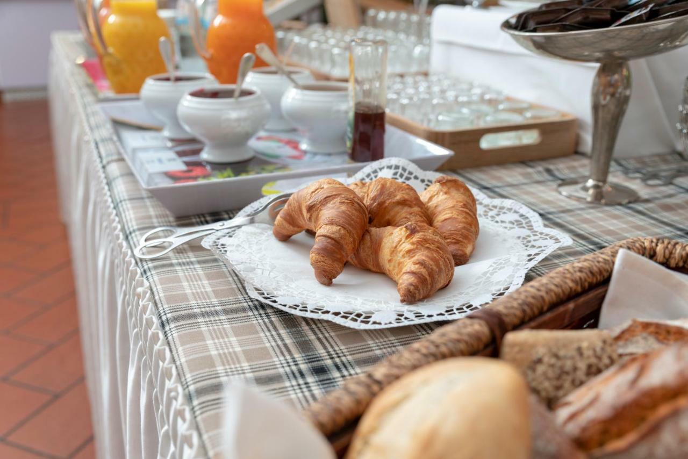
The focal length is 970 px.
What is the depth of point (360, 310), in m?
0.837
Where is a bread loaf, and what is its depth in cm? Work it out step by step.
Location: (558, 358)
Endpoints: (503, 358), (617, 356)
Apparent span = sqrt((617 - 503)^2 + (358 - 356)^2) = 114 px
Actual span ≈ 7.9 cm
Distance from the camera = focal length * actual span / apparent span = 970 * 7.9 / 114 = 67.2 cm
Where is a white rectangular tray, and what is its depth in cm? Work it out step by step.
Location: (248, 172)
Endpoints: (135, 174), (452, 156)
Apparent span = sqrt((452 - 135)^2 + (174 - 156)^2) = 318 px
Actual span ≈ 38.5 cm
Distance from the camera = focal length * actual span / apparent span = 970 * 38.5 / 318 = 117.4 cm
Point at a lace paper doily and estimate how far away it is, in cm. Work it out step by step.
Location: (375, 289)
Endpoints: (208, 248), (568, 243)
Apparent span = sqrt((568 - 208)^2 + (248 - 243)^2) = 360 px
Actual span ≈ 33.1 cm
Distance from the camera = focal length * actual span / apparent span = 970 * 33.1 / 360 = 89.2 cm
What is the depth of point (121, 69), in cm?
164.0
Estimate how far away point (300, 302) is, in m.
0.845
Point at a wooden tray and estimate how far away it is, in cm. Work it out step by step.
Location: (471, 139)
Endpoints: (287, 63), (574, 151)
Apparent span = sqrt((574 - 287)^2 + (151 - 63)^2) = 300 px
Actual span ≈ 40.1 cm
Distance from the camera = focal length * actual span / apparent span = 970 * 40.1 / 300 = 129.7 cm
